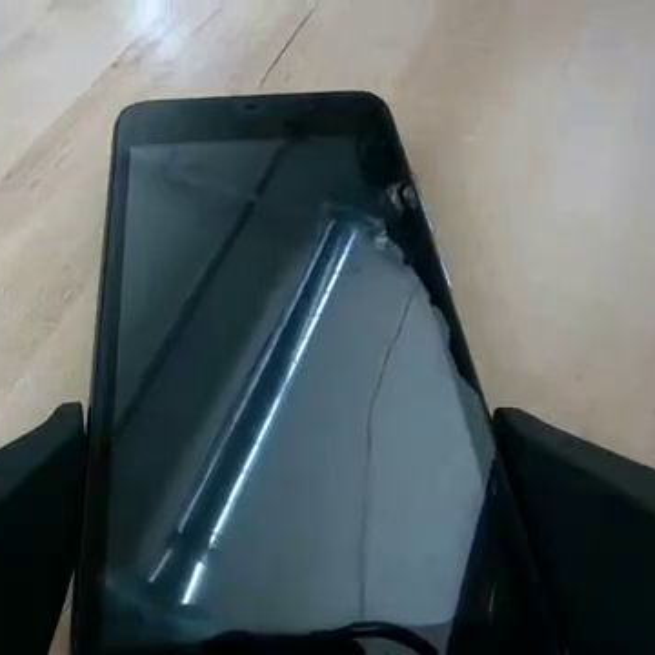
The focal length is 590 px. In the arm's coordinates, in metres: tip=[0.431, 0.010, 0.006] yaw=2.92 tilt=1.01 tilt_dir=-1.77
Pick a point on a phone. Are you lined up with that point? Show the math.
Phone: at (302, 512)
Spot straight below the gripper: (296, 436)
Gap right in the picture ≈ 0.000 m
Gap up in the picture ≈ -0.021 m
Picture right, in the arm's axes = (cos(yaw), sin(yaw)) = (cos(2.92), sin(2.92)) = (-0.976, 0.220)
Picture up, in the arm's axes = (-sin(yaw), cos(yaw)) = (-0.220, -0.976)
Move = gap right · picture right + gap up · picture up = 0.000 · (-0.976, 0.220) + (-0.021) · (-0.220, -0.976) = (0.005, 0.020) m
New position = tip + move = (0.431, 0.010) + (0.005, 0.020) = (0.436, 0.030) m
Length of the move = √(0.005² + 0.020²) = 0.021 m
Lined up (within 0.02 m)? 0.021 ≥ 0.02, so no
